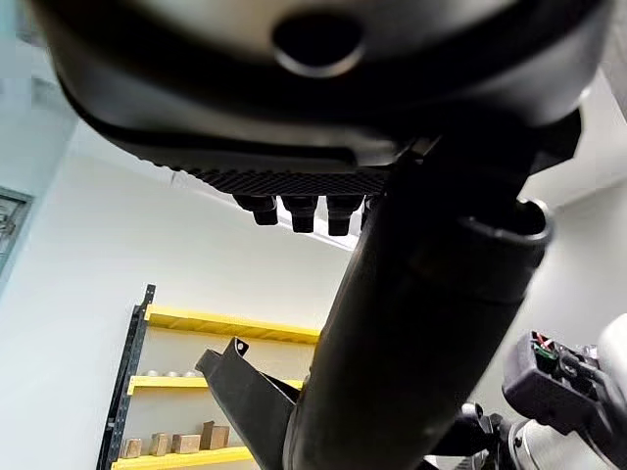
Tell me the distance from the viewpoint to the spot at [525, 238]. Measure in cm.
~6.1 cm

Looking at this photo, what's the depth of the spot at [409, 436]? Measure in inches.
~3.0 in

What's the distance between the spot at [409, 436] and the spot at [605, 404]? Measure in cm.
~22.8 cm

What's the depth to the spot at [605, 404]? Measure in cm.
~20.7 cm

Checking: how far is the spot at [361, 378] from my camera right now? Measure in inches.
~2.9 in

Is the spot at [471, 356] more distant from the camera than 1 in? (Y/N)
Y

